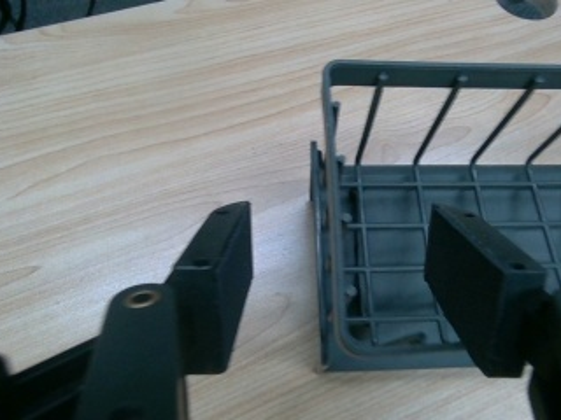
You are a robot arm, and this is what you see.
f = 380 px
The spot at column 7, row 354 vs the spot at column 28, row 144: is the first one nearer the camera? Write 1 for yes and 0 for no.
1
How far does the spot at column 188, row 139 lie from the point of view of this shot in mm?
Roughly 238 mm
Can you tell if the spot at column 172, row 102 is more than 100 mm away from the camera? Write 1 for yes and 0 for no.
1
From the viewpoint of this shot, is the spot at column 4, row 340 under 80 mm away? Write 1 for yes and 0 for no.
0
